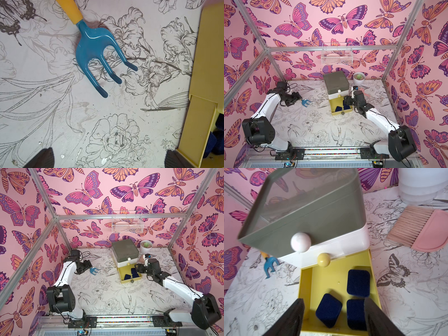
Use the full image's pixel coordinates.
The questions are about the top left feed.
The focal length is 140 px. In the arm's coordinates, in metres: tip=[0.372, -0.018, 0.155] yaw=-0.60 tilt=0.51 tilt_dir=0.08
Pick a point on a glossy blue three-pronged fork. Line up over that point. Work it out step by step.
Glossy blue three-pronged fork: at (96, 49)
Going straight down, the gripper lands at: (74, 97)
Error right in the image ≈ 0.036 m
Error up in the image ≈ 0.071 m
Image right, in the arm's axes = (cos(yaw), sin(yaw)) = (cos(-0.60), sin(-0.60)) = (0.825, -0.565)
Image up, in the arm's axes = (-sin(yaw), cos(yaw)) = (0.565, 0.825)
Move = error right · image right + error up · image up = 0.036 · (0.825, -0.565) + 0.071 · (0.565, 0.825) = (0.070, 0.038) m
Target = tip + move = (0.372, -0.018) + (0.070, 0.038) = (0.442, 0.020) m
Distance to move = √(0.070² + 0.038²) = 0.080 m
Lined up already (within 0.02 m)? 0.080 ≥ 0.02, so no
